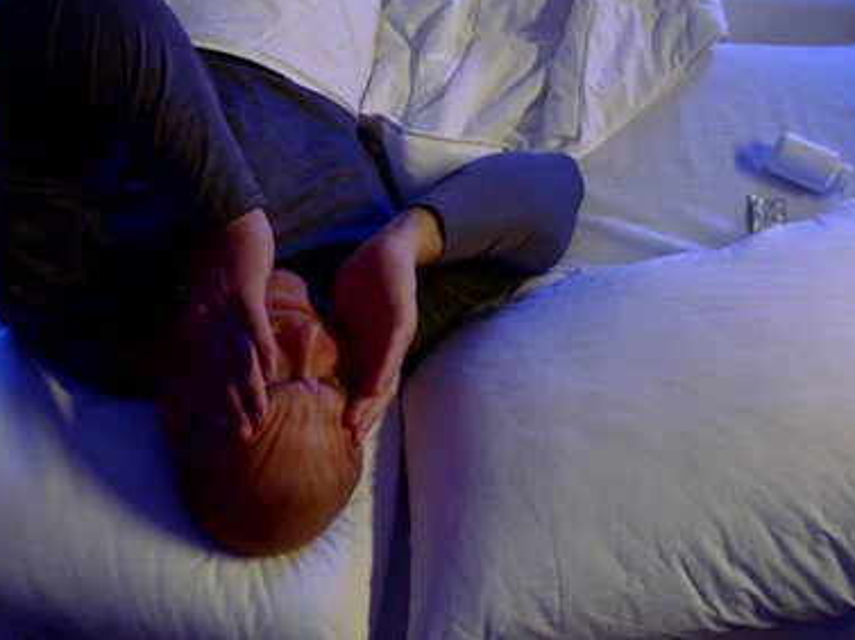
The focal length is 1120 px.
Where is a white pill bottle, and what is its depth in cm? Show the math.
Position in the image: (810, 166)
Edges: (772, 150), (849, 182)
Size in pixels = sqrt((849 - 772)^2 + (182 - 150)^2) = 83 px
True size ≈ 8.0 cm
Depth = focal length * true size / size in pixels = 1120 * 8.0 / 83 = 108.0 cm
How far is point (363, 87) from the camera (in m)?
1.13
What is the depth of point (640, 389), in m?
0.85
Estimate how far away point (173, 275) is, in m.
0.92
